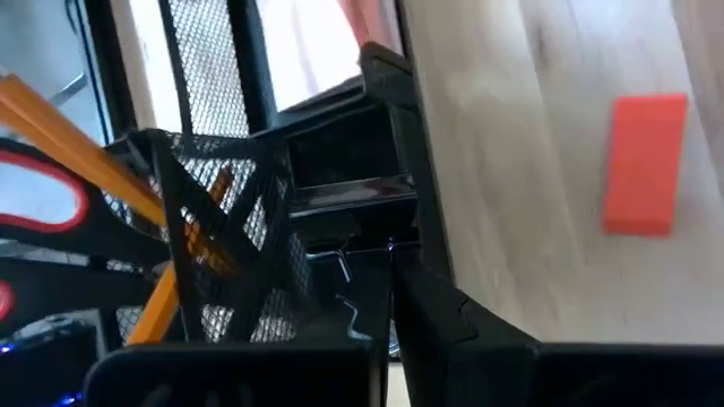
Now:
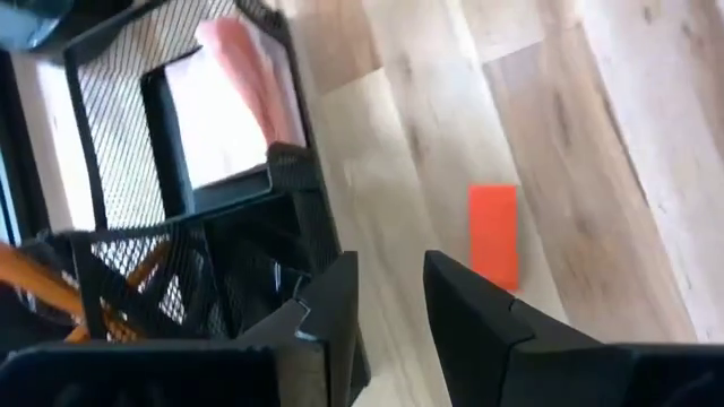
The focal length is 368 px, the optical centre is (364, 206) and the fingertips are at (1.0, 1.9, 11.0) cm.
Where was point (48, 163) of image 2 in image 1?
[140, 91]
